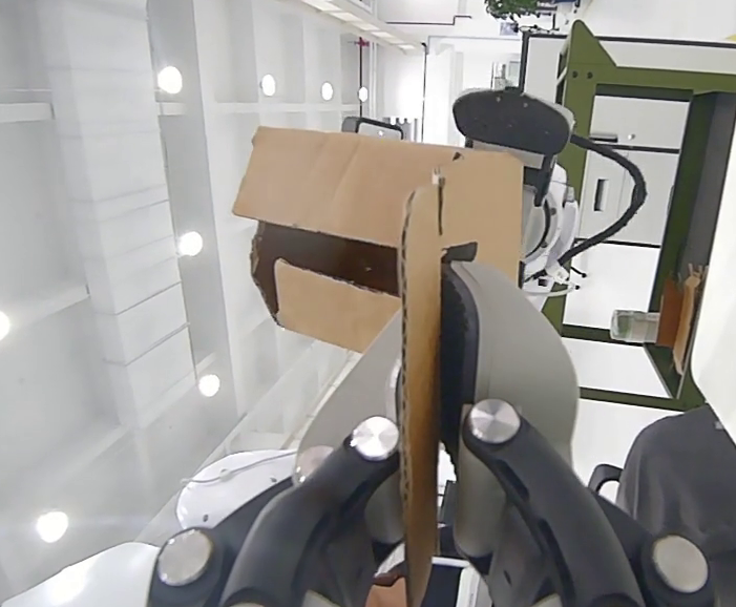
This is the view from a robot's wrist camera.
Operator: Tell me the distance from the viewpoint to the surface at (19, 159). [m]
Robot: 4.16 meters
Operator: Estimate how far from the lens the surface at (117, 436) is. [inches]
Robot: 191 inches
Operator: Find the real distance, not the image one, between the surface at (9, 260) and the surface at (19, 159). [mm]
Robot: 786 millimeters
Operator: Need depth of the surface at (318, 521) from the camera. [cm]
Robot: 7 centimeters
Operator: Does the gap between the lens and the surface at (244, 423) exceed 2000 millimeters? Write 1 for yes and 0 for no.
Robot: 1
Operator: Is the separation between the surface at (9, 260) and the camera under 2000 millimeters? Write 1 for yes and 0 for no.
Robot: 0
